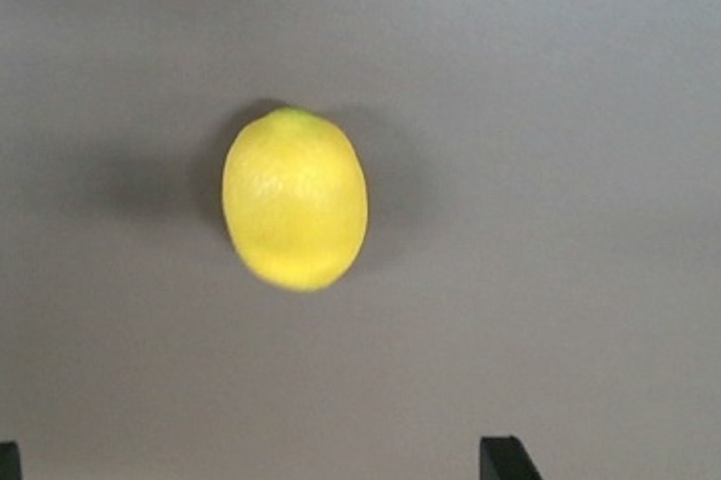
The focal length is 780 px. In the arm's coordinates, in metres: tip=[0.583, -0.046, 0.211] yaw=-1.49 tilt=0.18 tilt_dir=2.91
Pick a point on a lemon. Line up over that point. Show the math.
Lemon: pixel (292, 171)
Where the gripper would land: (294, 203)
Error right in the image ≈ -0.001 m
Error up in the image ≈ 0.012 m
Image right, in the arm's axes = (cos(yaw), sin(yaw)) = (cos(-1.49), sin(-1.49)) = (0.081, -0.997)
Image up, in the arm's axes = (-sin(yaw), cos(yaw)) = (0.997, 0.081)
Move = error right * image right + error up * image up = -0.001 * (0.081, -0.997) + 0.012 * (0.997, 0.081) = (0.012, 0.002) m
Target = tip + move = (0.583, -0.046) + (0.012, 0.002) = (0.595, -0.044) m
Length of the move = sqrt(0.012^2 + 0.002^2) = 0.012 m
Lined up to begin with (within 0.02 m)? 0.012 < 0.02, so yes
